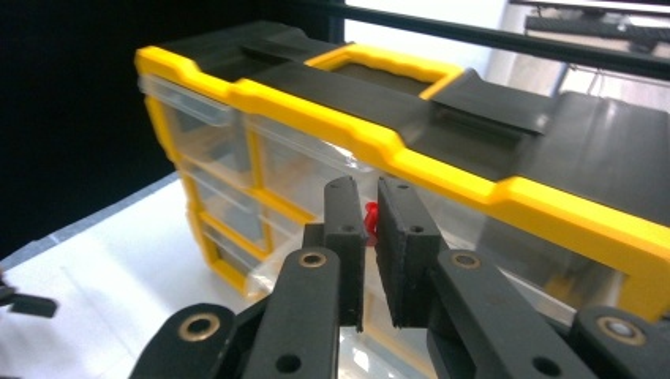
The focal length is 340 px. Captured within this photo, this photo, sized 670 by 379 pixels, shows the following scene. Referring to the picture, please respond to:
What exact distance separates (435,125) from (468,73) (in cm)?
9.3

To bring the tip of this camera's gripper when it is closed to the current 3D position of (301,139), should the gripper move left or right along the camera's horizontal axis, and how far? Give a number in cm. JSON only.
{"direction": "left", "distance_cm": 3.1}

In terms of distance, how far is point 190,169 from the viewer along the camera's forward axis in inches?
14.45

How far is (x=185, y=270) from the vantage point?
500 mm

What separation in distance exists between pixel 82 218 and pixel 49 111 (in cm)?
41.2

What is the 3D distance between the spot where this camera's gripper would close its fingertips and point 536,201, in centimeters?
9.2

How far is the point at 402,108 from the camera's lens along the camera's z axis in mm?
221

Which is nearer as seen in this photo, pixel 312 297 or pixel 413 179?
pixel 312 297

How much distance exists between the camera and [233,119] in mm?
261

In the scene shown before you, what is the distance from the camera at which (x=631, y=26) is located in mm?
1164

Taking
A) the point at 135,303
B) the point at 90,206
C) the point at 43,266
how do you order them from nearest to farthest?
1. the point at 135,303
2. the point at 43,266
3. the point at 90,206

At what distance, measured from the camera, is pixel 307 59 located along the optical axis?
30.0 cm

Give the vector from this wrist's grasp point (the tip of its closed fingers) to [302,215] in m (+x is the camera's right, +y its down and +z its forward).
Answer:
(-0.035, 0.016, 0.176)

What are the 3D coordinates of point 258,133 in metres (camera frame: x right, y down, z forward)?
(-0.058, -0.042, 0.261)

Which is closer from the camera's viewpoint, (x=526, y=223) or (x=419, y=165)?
(x=526, y=223)

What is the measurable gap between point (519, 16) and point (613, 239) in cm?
157.7

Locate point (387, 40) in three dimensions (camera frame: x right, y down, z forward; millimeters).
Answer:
(211, -588, 1352)

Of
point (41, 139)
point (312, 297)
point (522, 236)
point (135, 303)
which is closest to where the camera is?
point (312, 297)

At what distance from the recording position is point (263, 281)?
140mm

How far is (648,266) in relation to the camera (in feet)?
0.448

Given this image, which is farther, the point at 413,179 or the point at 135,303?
the point at 135,303

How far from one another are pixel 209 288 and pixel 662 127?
496 millimetres

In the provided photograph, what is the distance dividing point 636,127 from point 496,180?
11.2 centimetres

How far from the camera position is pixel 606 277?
6.15 inches

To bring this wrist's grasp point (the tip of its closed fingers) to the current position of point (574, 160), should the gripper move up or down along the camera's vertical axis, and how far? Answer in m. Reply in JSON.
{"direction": "up", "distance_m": 0.022}

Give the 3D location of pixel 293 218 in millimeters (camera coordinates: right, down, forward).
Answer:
(-35, 25, 293)

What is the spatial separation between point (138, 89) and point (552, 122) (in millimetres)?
1367
